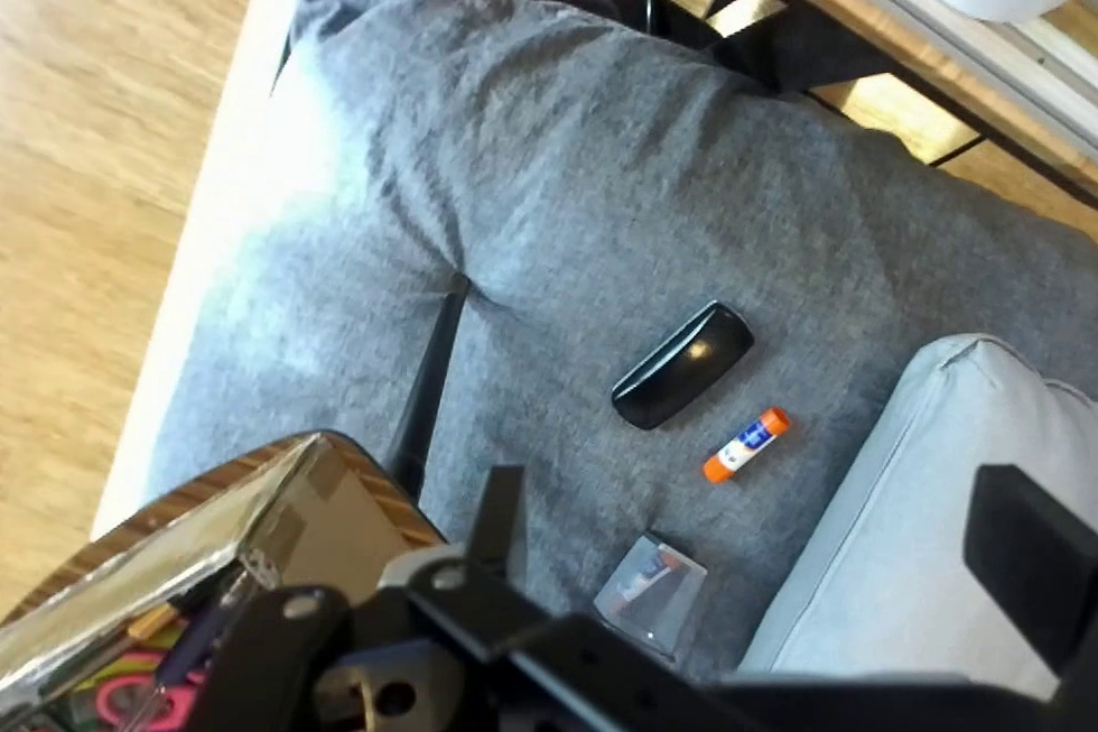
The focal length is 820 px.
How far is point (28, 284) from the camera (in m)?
1.21
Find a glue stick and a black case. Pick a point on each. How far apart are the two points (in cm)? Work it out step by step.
Glue stick: pixel (745, 445), depth ≈ 85.0 cm
Black case: pixel (684, 364), depth ≈ 81.7 cm
Difference across the image ≈ 10.6 cm
Depth difference = 85.0 - 81.7 = 3.3 cm
Total distance = sqrt(difference across the image^2 + depth difference^2) = sqrt(10.6^2 + 3.3^2) = 11.1 cm
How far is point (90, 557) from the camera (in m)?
0.37
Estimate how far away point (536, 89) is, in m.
0.79
